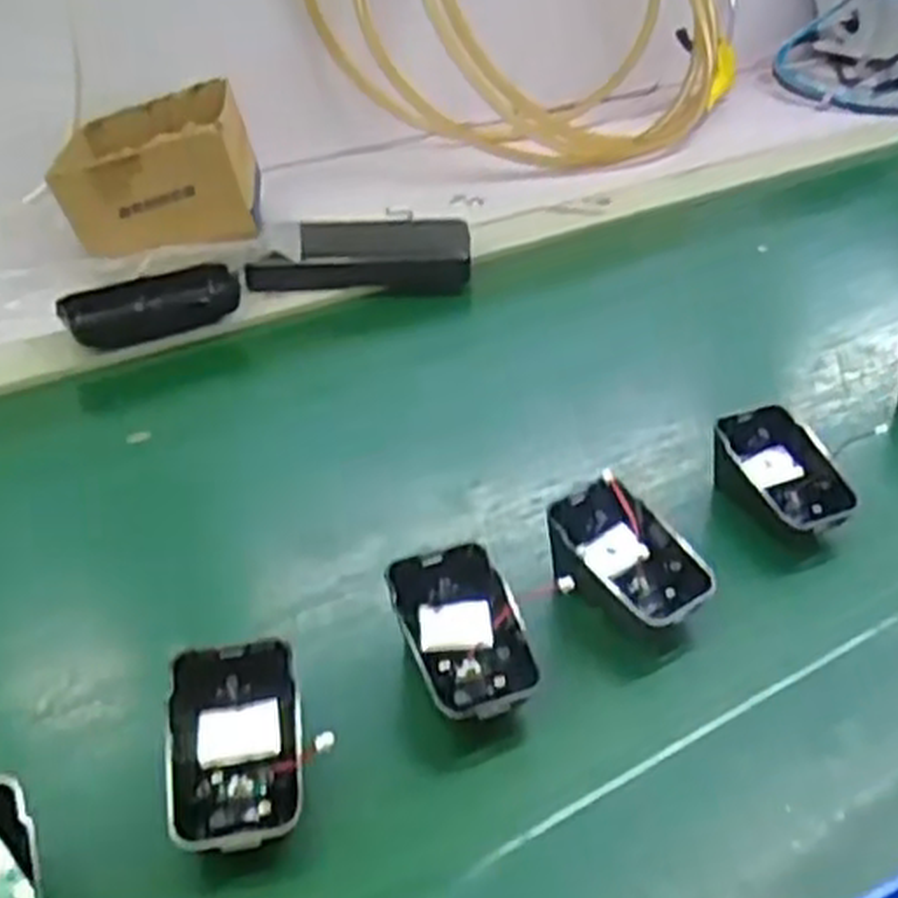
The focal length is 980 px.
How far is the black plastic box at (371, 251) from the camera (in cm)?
69.7
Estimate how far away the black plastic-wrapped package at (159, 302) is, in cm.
62.9
